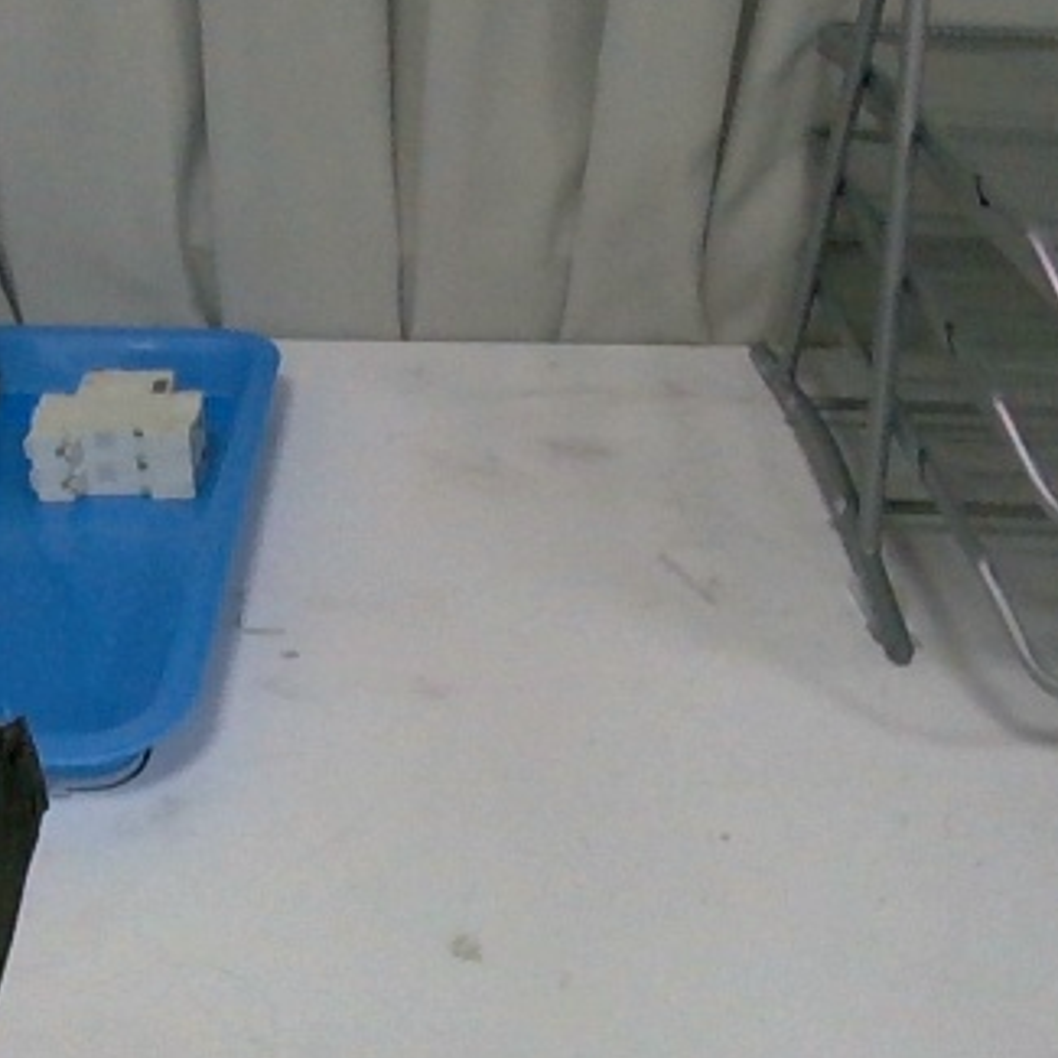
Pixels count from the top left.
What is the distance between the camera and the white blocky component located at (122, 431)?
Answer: 59.3 cm
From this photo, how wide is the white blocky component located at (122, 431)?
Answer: 8.0 cm
